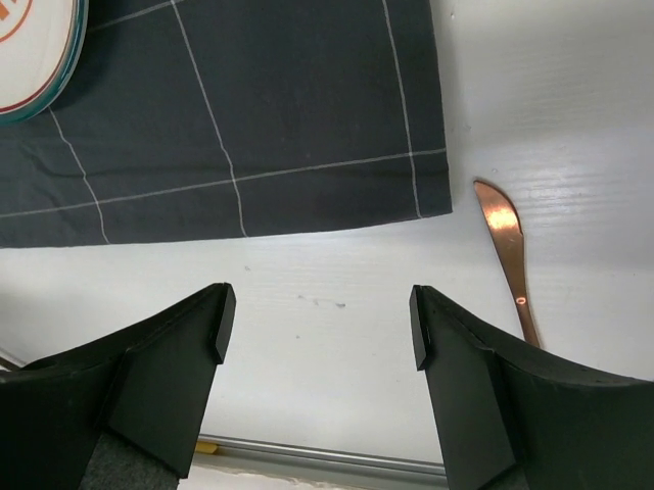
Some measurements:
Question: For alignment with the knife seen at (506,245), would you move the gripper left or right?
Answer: Right.

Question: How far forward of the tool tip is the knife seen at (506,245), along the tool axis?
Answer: Looks like 5.0 cm.

